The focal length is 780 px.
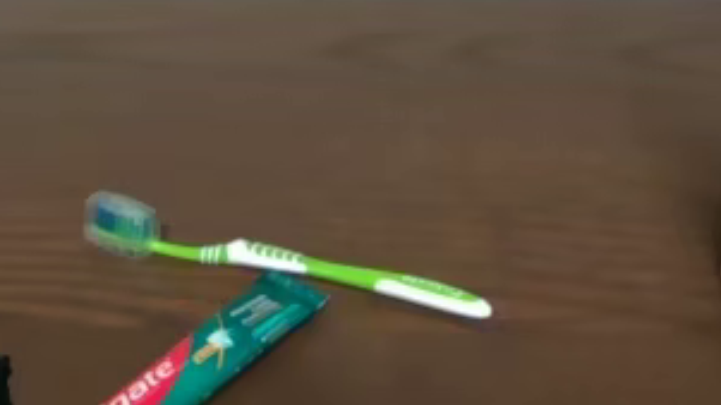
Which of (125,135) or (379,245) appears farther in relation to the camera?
(125,135)

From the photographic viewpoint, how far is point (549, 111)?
0.465m

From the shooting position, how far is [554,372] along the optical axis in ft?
1.026

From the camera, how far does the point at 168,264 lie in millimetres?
364

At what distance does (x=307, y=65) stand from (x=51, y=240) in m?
0.206

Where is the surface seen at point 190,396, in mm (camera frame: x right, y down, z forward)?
(-61, 69, 290)

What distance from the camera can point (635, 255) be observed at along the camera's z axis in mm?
365

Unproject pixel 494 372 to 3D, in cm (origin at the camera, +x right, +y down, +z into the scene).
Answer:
(5.3, 6.6, 31.3)

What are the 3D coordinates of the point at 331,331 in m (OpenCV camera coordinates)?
(-0.012, 0.053, 0.331)

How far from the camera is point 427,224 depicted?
1.260 feet

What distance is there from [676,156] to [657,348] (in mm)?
144

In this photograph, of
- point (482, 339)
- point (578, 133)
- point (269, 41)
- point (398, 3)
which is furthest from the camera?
point (398, 3)

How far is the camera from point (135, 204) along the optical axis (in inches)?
14.38

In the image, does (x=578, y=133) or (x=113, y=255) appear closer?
(x=113, y=255)

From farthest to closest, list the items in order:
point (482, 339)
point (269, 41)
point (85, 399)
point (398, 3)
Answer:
1. point (398, 3)
2. point (269, 41)
3. point (482, 339)
4. point (85, 399)

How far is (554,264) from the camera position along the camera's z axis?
0.360m

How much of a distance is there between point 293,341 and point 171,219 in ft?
0.340

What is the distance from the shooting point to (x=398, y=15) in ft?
1.874

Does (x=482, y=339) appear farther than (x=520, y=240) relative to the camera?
No

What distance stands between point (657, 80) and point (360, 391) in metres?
0.305

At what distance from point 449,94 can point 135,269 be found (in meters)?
0.220

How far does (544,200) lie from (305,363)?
155mm

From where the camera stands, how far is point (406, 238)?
37.6 centimetres
